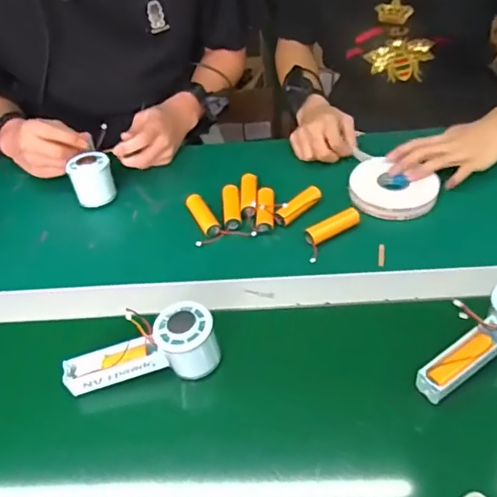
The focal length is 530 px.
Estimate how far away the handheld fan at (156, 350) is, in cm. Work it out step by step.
Edges: (62, 362), (218, 340)
Real span ≈ 15.7 cm
Span in pixels = √((218 − 62)² + (362 − 340)²) = 158 px
Distance from the camera = focal length × real span ÷ span in pixels = 530 × 15.7 ÷ 158 = 52.7 cm
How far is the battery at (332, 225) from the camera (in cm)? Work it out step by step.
Edges: (306, 239), (359, 213)
Real span ≈ 7.5 cm
Span in pixels = √((359 − 306)² + (239 − 213)²) = 59 px
Distance from the camera = focal length × real span ÷ span in pixels = 530 × 7.5 ÷ 59 = 67.4 cm
